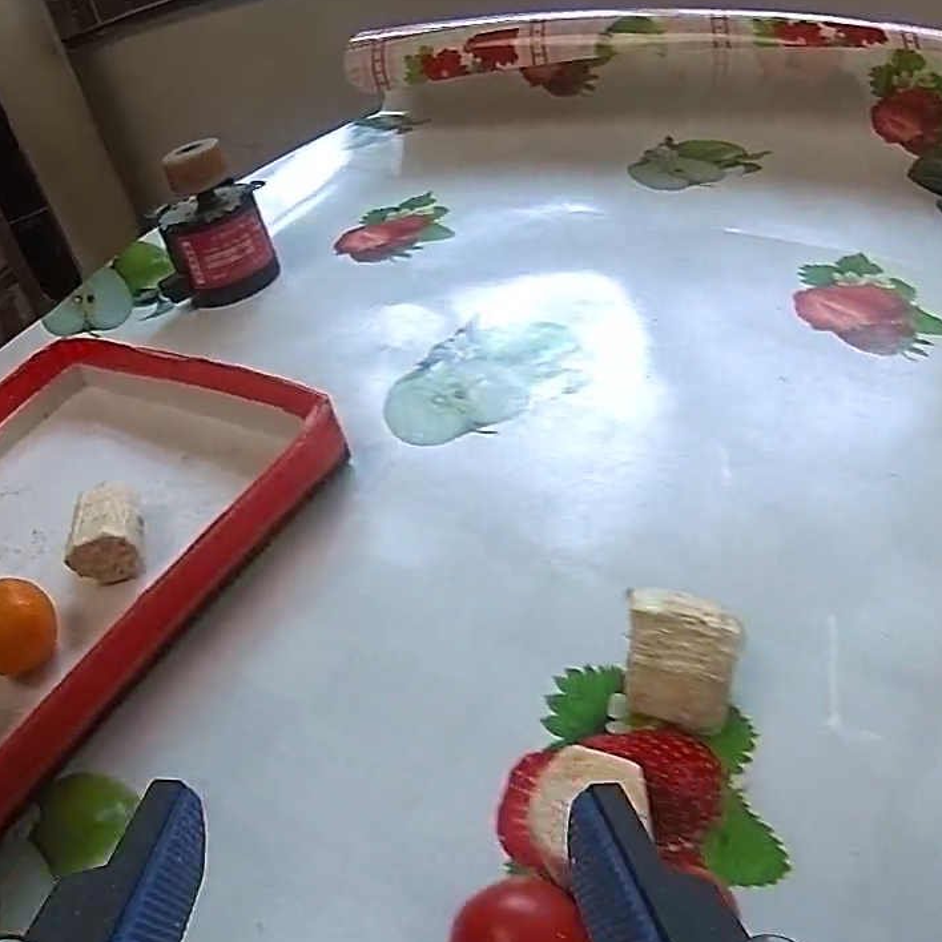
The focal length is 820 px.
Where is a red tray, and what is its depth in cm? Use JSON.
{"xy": [104, 671], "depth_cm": 24.4}
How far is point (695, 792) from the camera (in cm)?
19.3
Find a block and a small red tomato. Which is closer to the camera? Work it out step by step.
Block: at (680, 659), depth ≈ 18.8 cm
Small red tomato: at (518, 941), depth ≈ 15.6 cm
Compare the depths: 15.6 < 18.8
Answer: small red tomato
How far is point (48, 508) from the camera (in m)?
0.347
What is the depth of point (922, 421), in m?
0.253
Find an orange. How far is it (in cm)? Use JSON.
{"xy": [8, 616], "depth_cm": 26.3}
